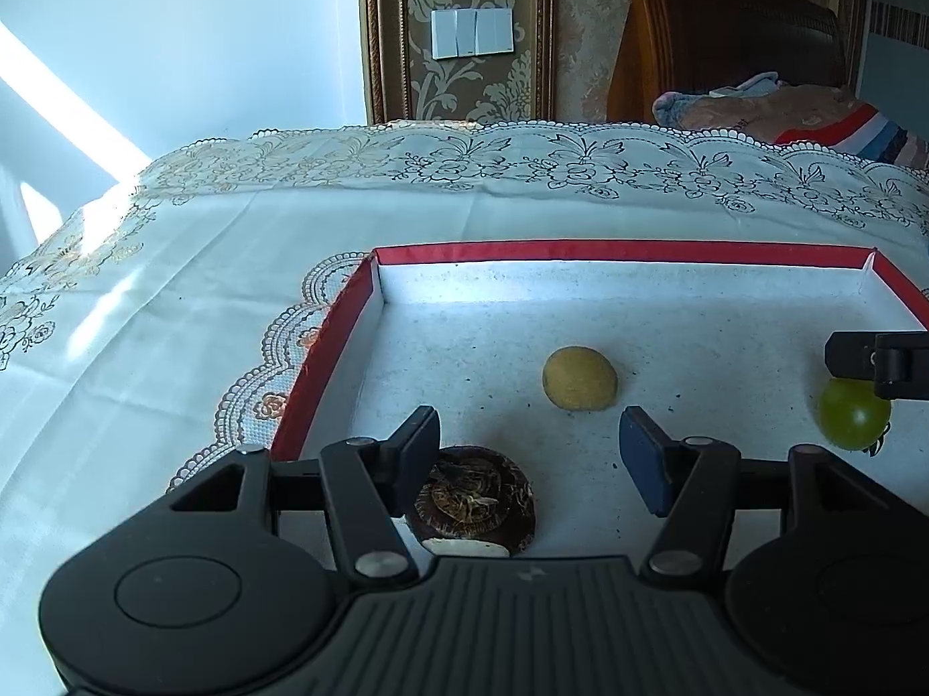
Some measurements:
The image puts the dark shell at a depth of 5.8 inches.
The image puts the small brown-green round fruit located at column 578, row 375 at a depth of 7.8 inches.
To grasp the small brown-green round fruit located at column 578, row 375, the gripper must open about 1.2 inches.
